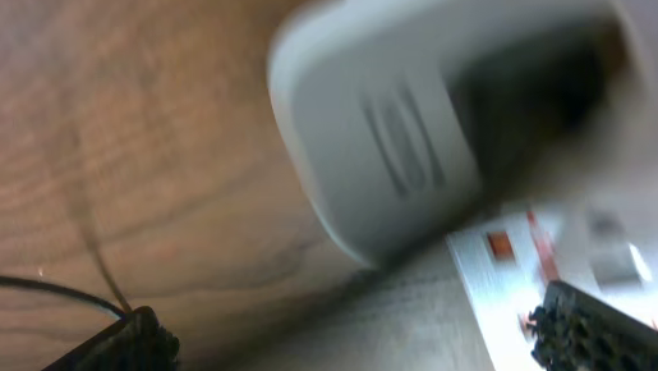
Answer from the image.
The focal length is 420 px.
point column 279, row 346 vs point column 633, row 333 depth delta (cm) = 10.4
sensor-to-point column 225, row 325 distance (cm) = 18.0
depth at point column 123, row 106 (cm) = 15.6
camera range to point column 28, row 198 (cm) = 19.2
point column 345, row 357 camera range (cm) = 16.5
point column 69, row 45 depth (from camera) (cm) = 15.4
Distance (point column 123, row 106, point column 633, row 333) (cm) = 16.5
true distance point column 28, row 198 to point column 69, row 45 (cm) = 8.1
